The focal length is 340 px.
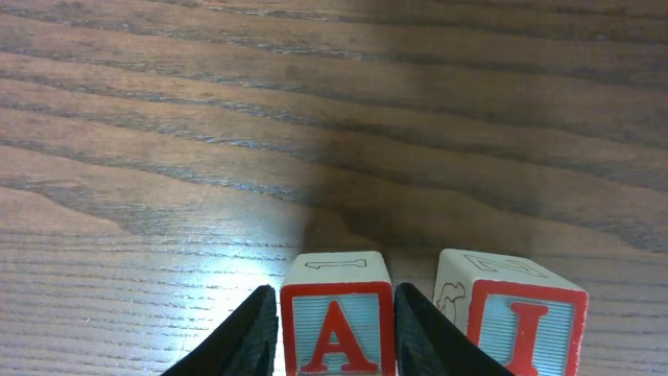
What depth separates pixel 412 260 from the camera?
4.62 inches

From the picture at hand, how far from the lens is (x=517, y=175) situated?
11.4cm

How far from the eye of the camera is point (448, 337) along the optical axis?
6.7cm

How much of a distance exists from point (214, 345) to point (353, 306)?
35 mm

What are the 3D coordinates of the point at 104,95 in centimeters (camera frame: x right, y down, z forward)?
(-8.0, -3.2, 11.9)

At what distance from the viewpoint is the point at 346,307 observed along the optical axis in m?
0.086

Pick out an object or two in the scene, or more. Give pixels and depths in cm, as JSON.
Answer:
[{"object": "cube", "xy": [336, 329], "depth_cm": 8.7}]

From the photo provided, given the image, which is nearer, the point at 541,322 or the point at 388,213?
the point at 541,322

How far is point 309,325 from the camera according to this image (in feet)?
0.284

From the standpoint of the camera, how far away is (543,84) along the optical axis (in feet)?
0.366

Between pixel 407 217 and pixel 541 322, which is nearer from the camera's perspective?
pixel 541 322

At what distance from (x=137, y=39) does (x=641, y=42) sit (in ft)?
0.553

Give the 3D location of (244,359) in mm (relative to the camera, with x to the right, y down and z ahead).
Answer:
(-18, 36, 70)

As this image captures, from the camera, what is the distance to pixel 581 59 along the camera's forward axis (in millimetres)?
110

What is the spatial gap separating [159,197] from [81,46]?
6.0 centimetres

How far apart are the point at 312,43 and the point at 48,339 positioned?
0.146 meters

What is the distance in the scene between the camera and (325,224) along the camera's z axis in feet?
0.387
